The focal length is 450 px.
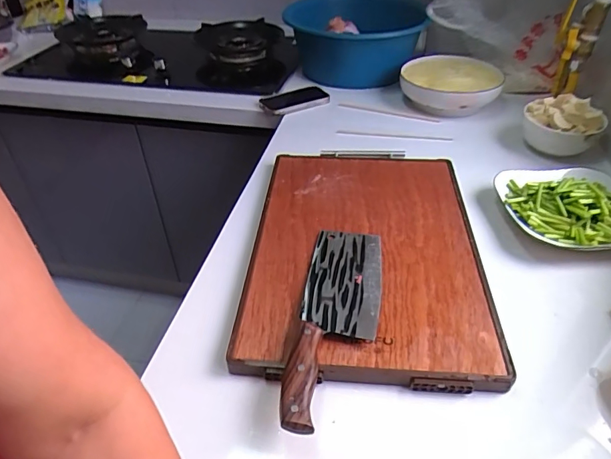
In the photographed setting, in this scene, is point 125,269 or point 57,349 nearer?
point 57,349

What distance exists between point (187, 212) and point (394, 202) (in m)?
0.800

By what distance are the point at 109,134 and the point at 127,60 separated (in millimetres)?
196

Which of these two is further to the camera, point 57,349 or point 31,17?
point 31,17

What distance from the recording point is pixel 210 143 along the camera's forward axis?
3.631 feet

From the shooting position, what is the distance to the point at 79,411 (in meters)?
0.271

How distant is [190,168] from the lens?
120.0 centimetres

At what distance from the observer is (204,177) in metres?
1.213

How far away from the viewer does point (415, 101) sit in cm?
92.6

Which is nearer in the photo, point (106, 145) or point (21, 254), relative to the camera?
point (21, 254)

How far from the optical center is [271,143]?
40.09 inches

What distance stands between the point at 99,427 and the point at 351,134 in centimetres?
71.8

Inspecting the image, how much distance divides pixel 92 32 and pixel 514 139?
48.57 inches

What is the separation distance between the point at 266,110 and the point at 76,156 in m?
0.637

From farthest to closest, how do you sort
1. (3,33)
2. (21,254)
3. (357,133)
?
(3,33) → (357,133) → (21,254)

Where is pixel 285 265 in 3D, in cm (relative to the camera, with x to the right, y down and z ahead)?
(-2.6, 4.7, 58.0)

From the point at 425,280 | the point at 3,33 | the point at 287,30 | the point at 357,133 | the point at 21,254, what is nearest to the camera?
the point at 21,254

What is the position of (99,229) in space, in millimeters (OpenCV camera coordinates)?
(-668, 0, 1445)

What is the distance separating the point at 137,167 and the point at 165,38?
0.390 metres

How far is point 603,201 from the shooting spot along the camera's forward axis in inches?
24.21

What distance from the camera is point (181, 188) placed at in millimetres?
1262

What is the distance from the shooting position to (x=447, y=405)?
45.4 cm

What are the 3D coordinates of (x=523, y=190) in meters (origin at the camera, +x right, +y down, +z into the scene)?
(0.321, -0.057, 0.663)
